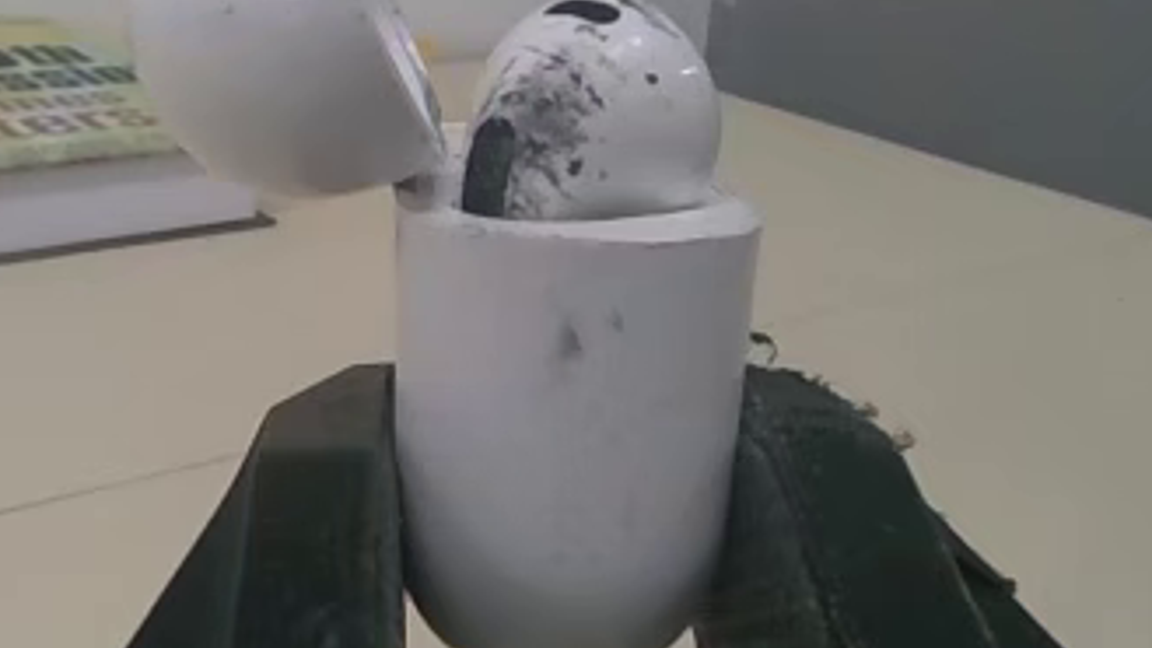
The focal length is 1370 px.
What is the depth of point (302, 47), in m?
0.069
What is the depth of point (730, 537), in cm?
8.0
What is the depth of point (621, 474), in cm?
7.4
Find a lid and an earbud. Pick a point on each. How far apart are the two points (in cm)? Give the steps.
Lid: pixel (278, 64), depth ≈ 7.0 cm
Earbud: pixel (597, 103), depth ≈ 7.4 cm
Difference across the image ≈ 1.7 cm
Depth difference = 7.4 - 7.0 = 0.4 cm
Straight-line distance = √(difference across the image² + depth difference²) = √(1.7² + 0.4²) = 1.7 cm
